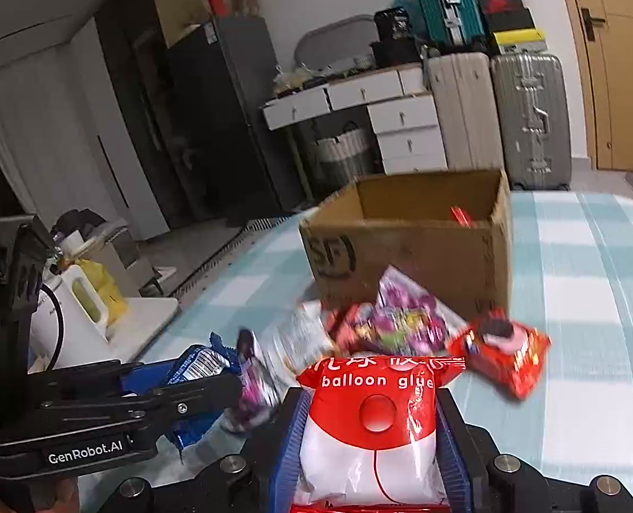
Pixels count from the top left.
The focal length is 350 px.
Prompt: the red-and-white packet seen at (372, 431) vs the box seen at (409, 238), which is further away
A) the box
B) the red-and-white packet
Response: A) the box

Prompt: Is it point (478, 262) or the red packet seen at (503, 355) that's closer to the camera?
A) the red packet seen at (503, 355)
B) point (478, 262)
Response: A) the red packet seen at (503, 355)

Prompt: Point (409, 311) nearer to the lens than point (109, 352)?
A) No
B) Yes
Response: B) Yes

